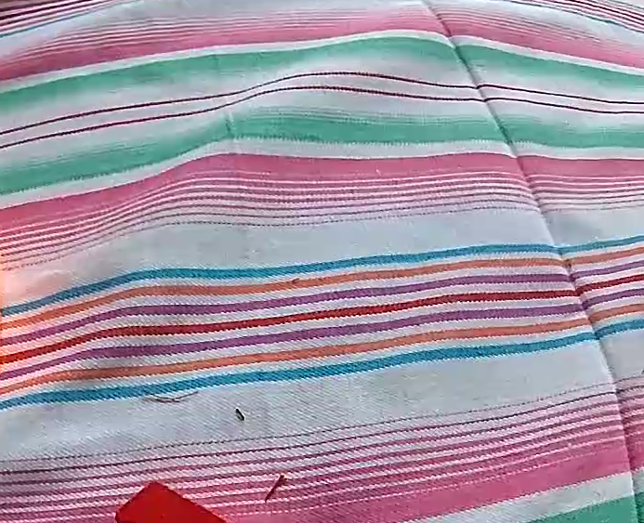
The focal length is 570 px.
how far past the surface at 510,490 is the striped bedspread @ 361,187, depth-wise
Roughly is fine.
roughly 5 centimetres
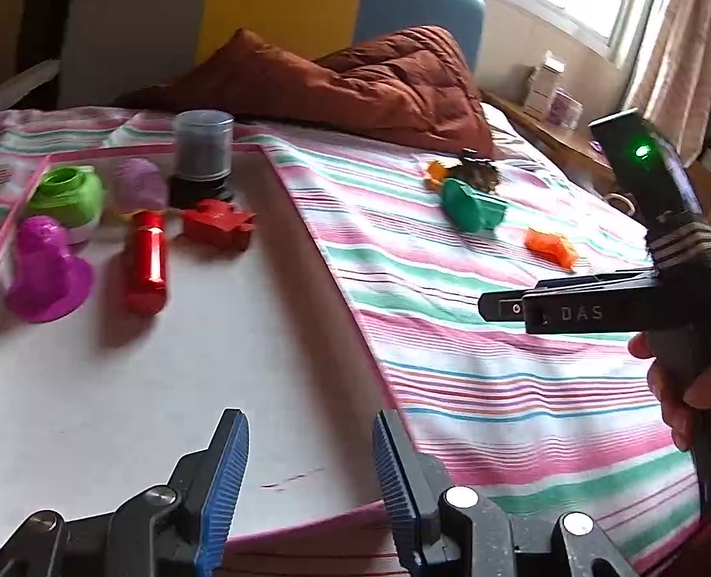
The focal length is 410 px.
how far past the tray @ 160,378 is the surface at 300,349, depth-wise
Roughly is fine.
roughly 4 centimetres
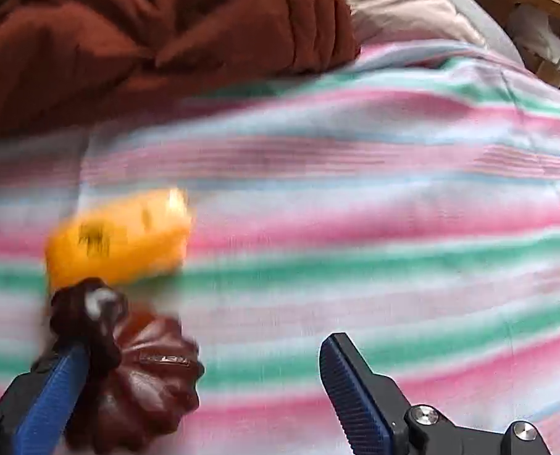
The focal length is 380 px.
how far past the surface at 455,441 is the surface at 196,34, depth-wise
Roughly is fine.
roughly 14 centimetres
